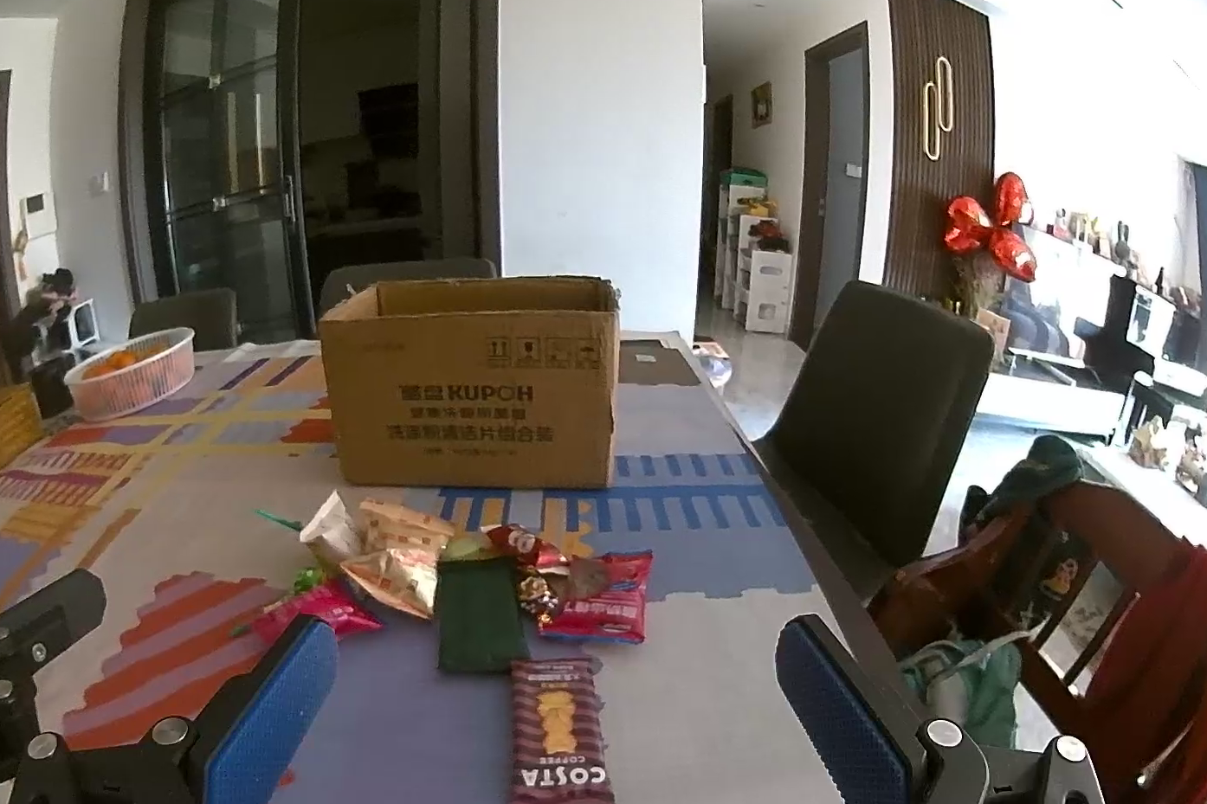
<question>Someone mistakenly called the bigger of these two the smaller one. Which did they call smaller, the brown cardboard box at (455, 383) or the brown COSTA biscuit packet at (557, 735)?
A) the brown cardboard box
B) the brown COSTA biscuit packet</question>
<answer>A</answer>
<question>If y increases upward from the bottom of the image, is the y of the brown COSTA biscuit packet at (557, 735) minus the y of the dark green packet at (474, 598) negative or positive?
A) positive
B) negative</question>
<answer>B</answer>
<question>If a lid made to fit the brown cardboard box at (455, 383) were put over the dark green packet at (474, 598), would it be too small?
A) no
B) yes</question>
<answer>A</answer>
